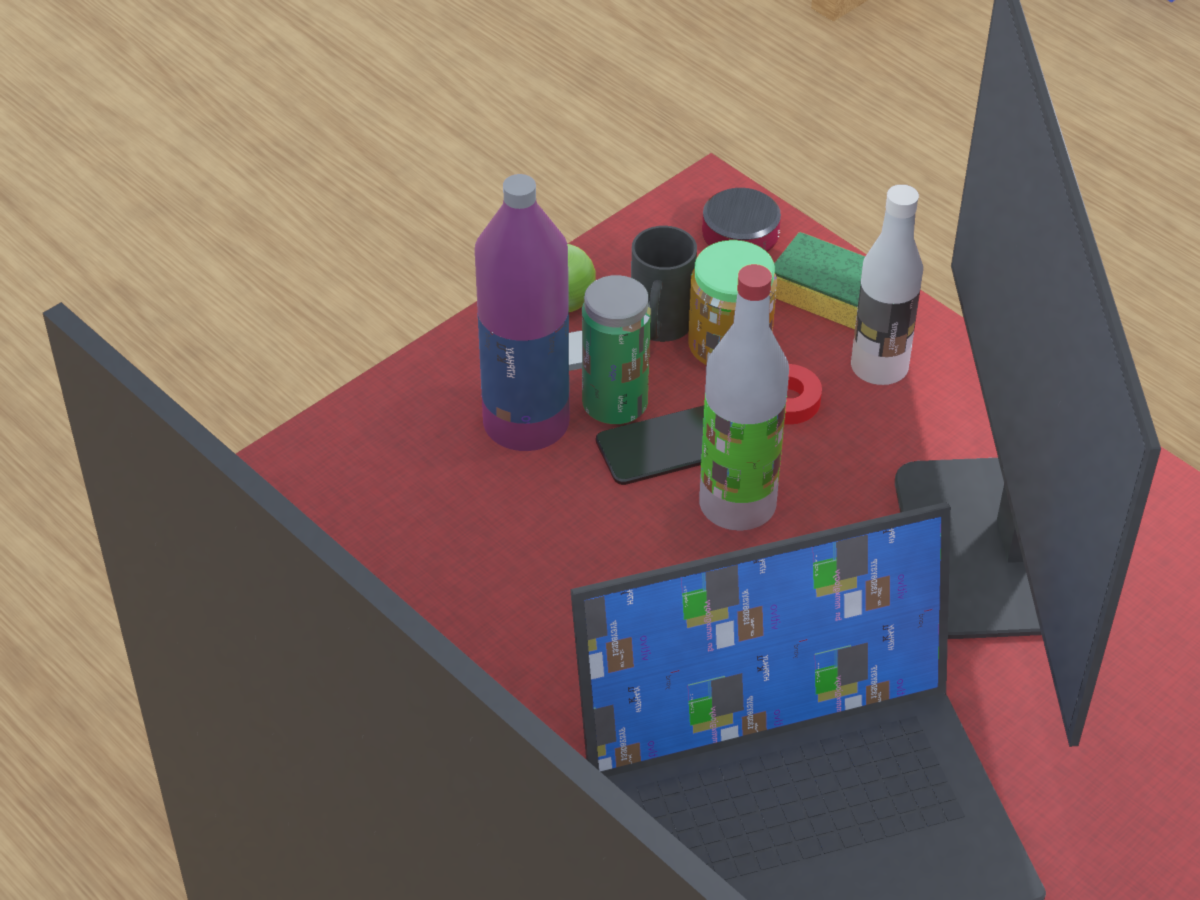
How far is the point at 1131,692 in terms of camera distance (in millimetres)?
2033

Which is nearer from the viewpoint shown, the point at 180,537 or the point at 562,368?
the point at 180,537

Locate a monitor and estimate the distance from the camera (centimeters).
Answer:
(1038, 393), 193.2 centimeters

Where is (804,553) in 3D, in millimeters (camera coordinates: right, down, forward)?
(173, 88, 1884)

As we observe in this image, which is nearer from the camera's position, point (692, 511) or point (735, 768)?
point (735, 768)

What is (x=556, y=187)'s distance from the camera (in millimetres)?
3867

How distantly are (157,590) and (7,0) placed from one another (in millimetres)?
2439

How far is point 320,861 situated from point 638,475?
489mm

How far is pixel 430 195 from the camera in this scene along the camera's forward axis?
3.852 metres

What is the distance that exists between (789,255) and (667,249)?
13.9 centimetres

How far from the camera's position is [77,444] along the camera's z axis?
2064mm

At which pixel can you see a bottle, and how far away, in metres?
[523,322], 2.102 metres

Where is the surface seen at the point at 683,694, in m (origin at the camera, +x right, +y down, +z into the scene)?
(0.072, 0.212, 1.928)

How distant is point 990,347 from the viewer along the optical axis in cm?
211.3

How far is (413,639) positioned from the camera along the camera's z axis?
170.3 cm

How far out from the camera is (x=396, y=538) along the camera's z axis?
2154mm

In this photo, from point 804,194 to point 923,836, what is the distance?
2095mm

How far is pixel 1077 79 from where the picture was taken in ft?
13.383
